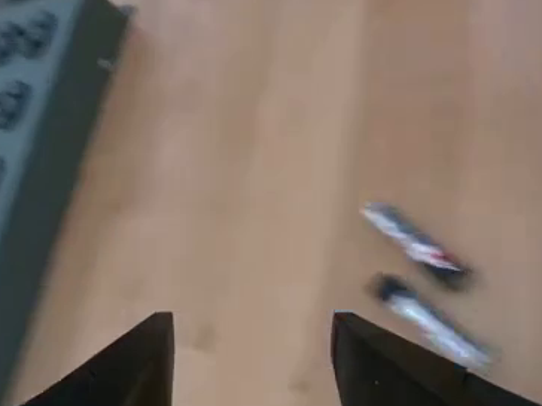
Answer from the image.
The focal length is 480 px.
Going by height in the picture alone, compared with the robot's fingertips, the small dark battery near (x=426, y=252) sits higher.
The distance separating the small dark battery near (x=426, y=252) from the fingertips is 87 mm.
